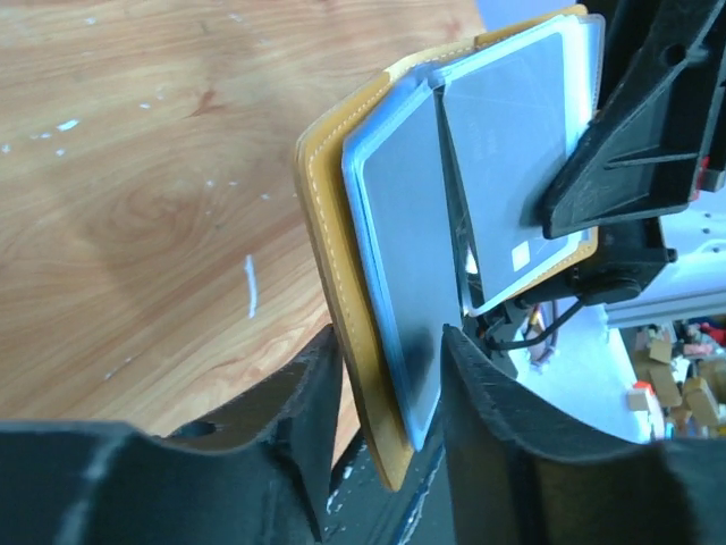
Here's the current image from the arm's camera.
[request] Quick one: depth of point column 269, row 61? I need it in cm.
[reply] 31.1
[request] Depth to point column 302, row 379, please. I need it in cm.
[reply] 9.9
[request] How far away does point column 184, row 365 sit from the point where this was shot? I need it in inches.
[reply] 8.9
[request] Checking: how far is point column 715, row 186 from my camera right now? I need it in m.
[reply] 0.200
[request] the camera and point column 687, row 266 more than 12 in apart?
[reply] yes
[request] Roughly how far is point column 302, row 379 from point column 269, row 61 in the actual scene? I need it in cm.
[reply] 26.5
